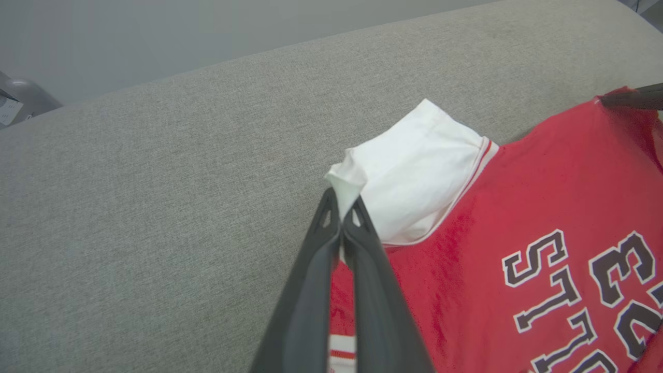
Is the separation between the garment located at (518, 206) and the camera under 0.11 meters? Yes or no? No
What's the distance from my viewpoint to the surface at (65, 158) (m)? 0.210 meters
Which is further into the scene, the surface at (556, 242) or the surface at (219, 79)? The surface at (219, 79)
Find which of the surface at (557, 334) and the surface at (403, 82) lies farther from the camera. The surface at (403, 82)
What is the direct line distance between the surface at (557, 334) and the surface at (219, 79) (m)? 0.368 meters
